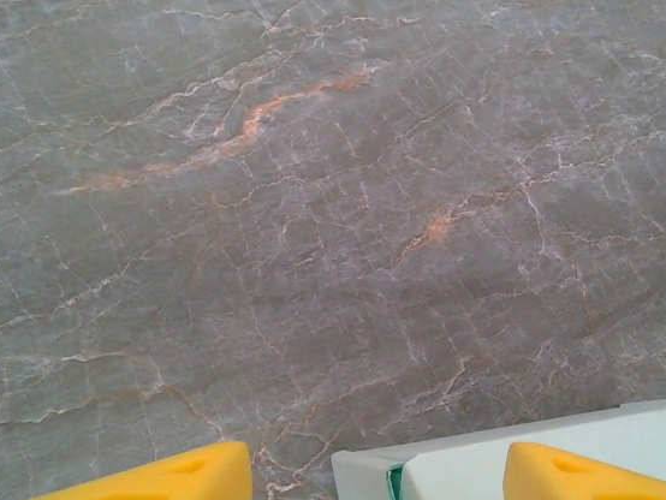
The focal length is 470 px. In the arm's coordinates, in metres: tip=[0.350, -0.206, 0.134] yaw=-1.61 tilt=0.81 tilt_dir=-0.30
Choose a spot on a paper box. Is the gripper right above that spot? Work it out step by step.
Paper box: pixel (468, 499)
Going straight down, the gripper lands at: (310, 456)
Offset right in the picture ≈ 0.028 m
Offset up in the picture ≈ -0.010 m
Picture right, in the arm's axes = (cos(yaw), sin(yaw)) = (cos(-1.61), sin(-1.61)) = (-0.039, -0.999)
Picture up, in the arm's axes = (-sin(yaw), cos(yaw)) = (0.999, -0.039)
Move = offset right × picture right + offset up × picture up = 0.028 × (-0.039, -0.999) + (-0.010) × (0.999, -0.039) = (-0.011, -0.028) m
Goal = tip + move = (0.350, -0.206) + (-0.011, -0.028) = (0.339, -0.234) m
Length of the move = √((-0.011)² + (-0.028)²) = 0.030 m
Lined up (within 0.02 m)? 0.030 ≥ 0.02, so no
